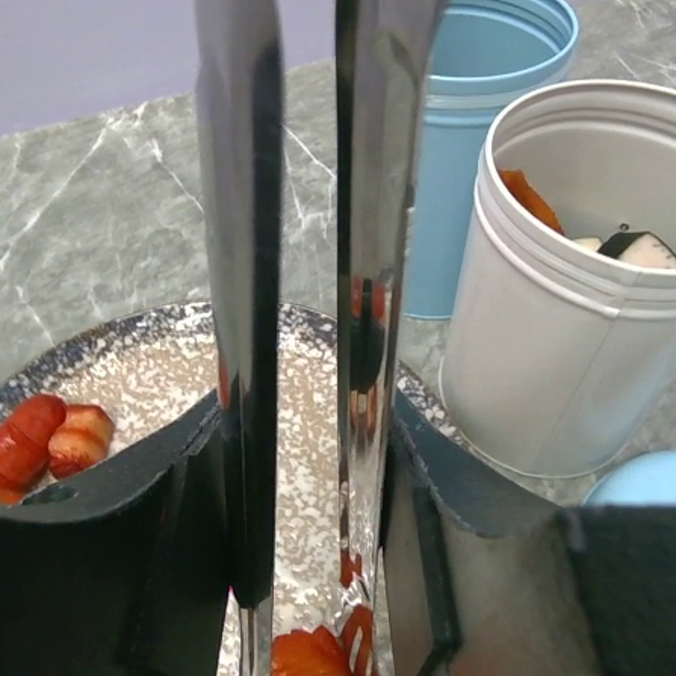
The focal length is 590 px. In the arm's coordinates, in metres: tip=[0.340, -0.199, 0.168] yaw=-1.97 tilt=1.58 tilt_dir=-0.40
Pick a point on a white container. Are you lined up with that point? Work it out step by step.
White container: pixel (570, 339)
Going straight down, the gripper lands at: (327, 572)
Offset right in the image ~ 0.087 m
Offset up in the image ~ 0.048 m
Image right, in the arm's axes = (cos(yaw), sin(yaw)) = (cos(-1.97), sin(-1.97)) = (-0.389, -0.921)
Image up, in the arm's axes = (-sin(yaw), cos(yaw)) = (0.921, -0.389)
Move = offset right * image right + offset up * image up = 0.087 * (-0.389, -0.921) + 0.048 * (0.921, -0.389) = (0.010, -0.099) m
New position = tip + move = (0.340, -0.199) + (0.010, -0.099) = (0.350, -0.298) m
Length of the move = sqrt(0.010**2 + (-0.099)**2) = 0.100 m
Lined up (within 0.02 m)? 0.100 >= 0.02, so no
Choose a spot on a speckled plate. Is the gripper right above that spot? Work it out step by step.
Speckled plate: pixel (144, 365)
Going straight down, the gripper lands at: (327, 572)
Offset right in the image ~ -0.104 m
Offset up in the image ~ 0.109 m
Image right, in the arm's axes = (cos(yaw), sin(yaw)) = (cos(-1.97), sin(-1.97)) = (-0.389, -0.921)
Image up, in the arm's axes = (-sin(yaw), cos(yaw)) = (0.921, -0.389)
Move = offset right * image right + offset up * image up = -0.104 * (-0.389, -0.921) + 0.109 * (0.921, -0.389) = (0.141, 0.053) m
New position = tip + move = (0.340, -0.199) + (0.141, 0.053) = (0.481, -0.146) m
Length of the move = sqrt(0.141**2 + 0.053**2) = 0.151 m
Lined up (within 0.02 m)? 0.151 >= 0.02, so no
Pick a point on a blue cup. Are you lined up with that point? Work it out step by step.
Blue cup: pixel (507, 37)
Going straight down, the gripper lands at: (327, 572)
Offset right in the image ~ 0.092 m
Offset up in the image ~ 0.231 m
Image right, in the arm's axes = (cos(yaw), sin(yaw)) = (cos(-1.97), sin(-1.97)) = (-0.389, -0.921)
Image up, in the arm's axes = (-sin(yaw), cos(yaw)) = (0.921, -0.389)
Move = offset right * image right + offset up * image up = 0.092 * (-0.389, -0.921) + 0.231 * (0.921, -0.389) = (0.177, -0.175) m
New position = tip + move = (0.340, -0.199) + (0.177, -0.175) = (0.517, -0.374) m
Length of the move = sqrt(0.177**2 + (-0.175)**2) = 0.249 m
Lined up (within 0.02 m)? 0.249 >= 0.02, so no
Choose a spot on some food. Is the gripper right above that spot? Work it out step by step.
Food: pixel (9, 460)
Going straight down, the gripper lands at: (327, 572)
Offset right in the image ~ -0.146 m
Offset up in the image ~ 0.039 m
Image right, in the arm's axes = (cos(yaw), sin(yaw)) = (cos(-1.97), sin(-1.97)) = (-0.389, -0.921)
Image up, in the arm's axes = (-sin(yaw), cos(yaw)) = (0.921, -0.389)
Move = offset right * image right + offset up * image up = -0.146 * (-0.389, -0.921) + 0.039 * (0.921, -0.389) = (0.093, 0.119) m
New position = tip + move = (0.340, -0.199) + (0.093, 0.119) = (0.433, -0.080) m
Length of the move = sqrt(0.093**2 + 0.119**2) = 0.151 m
Lined up (within 0.02 m)? 0.151 >= 0.02, so no
